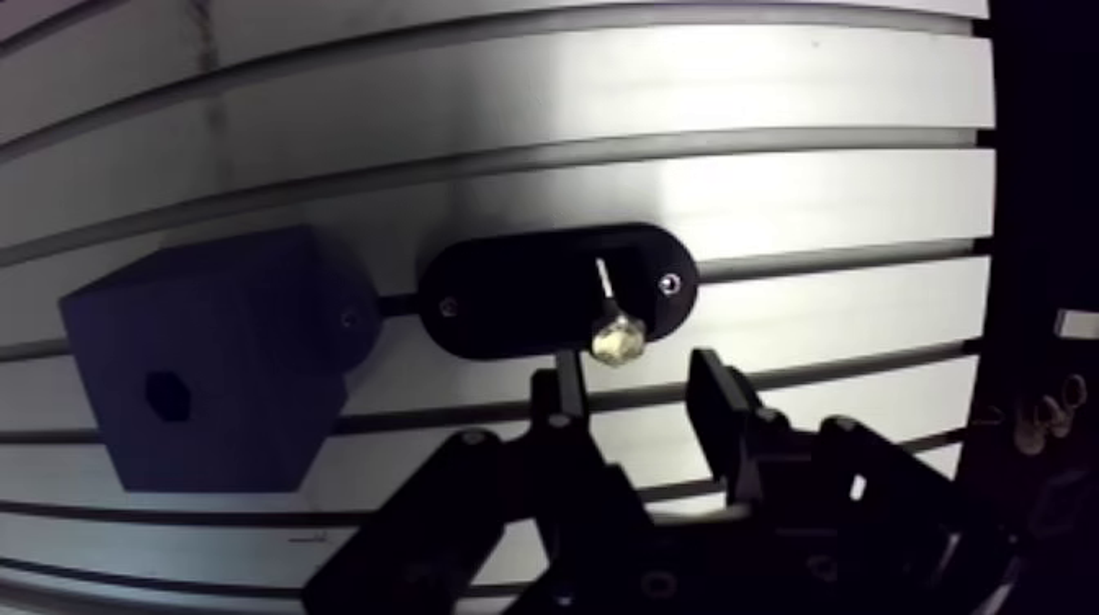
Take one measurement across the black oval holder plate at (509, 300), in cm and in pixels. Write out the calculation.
Real size ≈ 10.2 cm
Edges: (420, 307), (698, 276)
Size in the image = sqrt((698 - 420)^2 + (307 - 276)^2) = 280 px
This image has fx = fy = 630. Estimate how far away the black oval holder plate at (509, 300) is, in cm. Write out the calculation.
Depth = focal length * real size / size in the image = 630 * 10.2 / 280 = 22.9 cm
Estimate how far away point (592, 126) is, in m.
0.218
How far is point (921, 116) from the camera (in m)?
0.213
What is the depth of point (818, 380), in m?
0.254
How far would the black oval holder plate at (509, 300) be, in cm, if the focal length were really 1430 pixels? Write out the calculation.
Depth = focal length * real size / size in the image = 1430 * 10.2 / 280 = 52.1 cm
